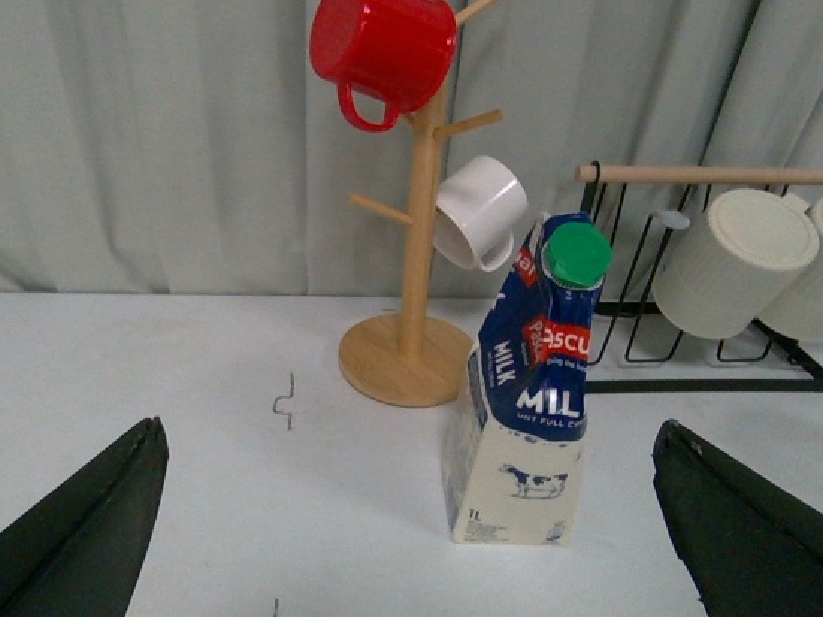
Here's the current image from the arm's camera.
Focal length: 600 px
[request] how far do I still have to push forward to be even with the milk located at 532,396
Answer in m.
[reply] Approx. 0.152 m.
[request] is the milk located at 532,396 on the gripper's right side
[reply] Yes.
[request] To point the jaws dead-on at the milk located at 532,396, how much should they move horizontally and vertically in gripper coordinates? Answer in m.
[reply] 0.084 m to the right, 0.119 m down.
